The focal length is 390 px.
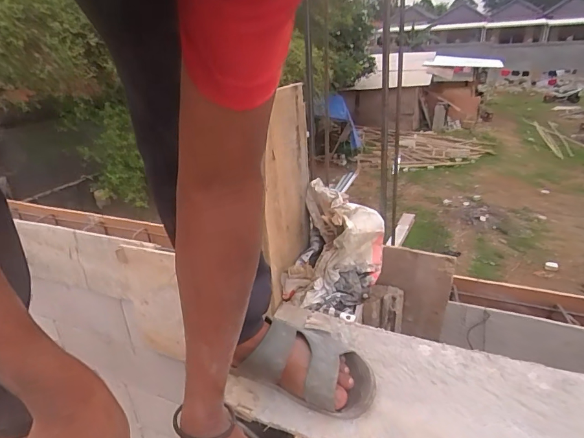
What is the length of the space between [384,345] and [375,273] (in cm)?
15.0

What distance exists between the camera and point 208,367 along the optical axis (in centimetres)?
36.4

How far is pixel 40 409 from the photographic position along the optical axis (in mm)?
304

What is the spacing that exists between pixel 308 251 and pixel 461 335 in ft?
1.13

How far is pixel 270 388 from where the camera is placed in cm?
54.9

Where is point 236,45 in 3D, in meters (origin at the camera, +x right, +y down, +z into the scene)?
(-0.034, -0.105, 0.237)

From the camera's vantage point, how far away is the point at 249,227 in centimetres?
32.7

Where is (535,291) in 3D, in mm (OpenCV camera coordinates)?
(500, 148, 803)

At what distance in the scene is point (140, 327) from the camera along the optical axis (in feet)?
3.94

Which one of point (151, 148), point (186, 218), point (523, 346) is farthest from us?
point (523, 346)

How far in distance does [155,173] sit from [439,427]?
45.5 centimetres

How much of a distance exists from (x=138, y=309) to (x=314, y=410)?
0.81 metres

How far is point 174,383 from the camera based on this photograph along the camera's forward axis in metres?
1.17

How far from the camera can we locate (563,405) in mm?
475

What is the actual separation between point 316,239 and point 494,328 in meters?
0.37

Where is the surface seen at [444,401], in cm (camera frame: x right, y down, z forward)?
(19.5, 23.4, 50.2)

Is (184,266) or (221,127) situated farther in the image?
(184,266)

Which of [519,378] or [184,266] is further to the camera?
[519,378]

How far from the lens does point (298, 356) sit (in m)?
0.54

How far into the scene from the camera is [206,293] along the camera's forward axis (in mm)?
345

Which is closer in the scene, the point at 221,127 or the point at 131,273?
the point at 221,127

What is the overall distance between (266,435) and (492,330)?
0.47m

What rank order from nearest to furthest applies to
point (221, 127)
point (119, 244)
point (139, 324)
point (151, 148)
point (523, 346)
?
1. point (221, 127)
2. point (151, 148)
3. point (523, 346)
4. point (119, 244)
5. point (139, 324)
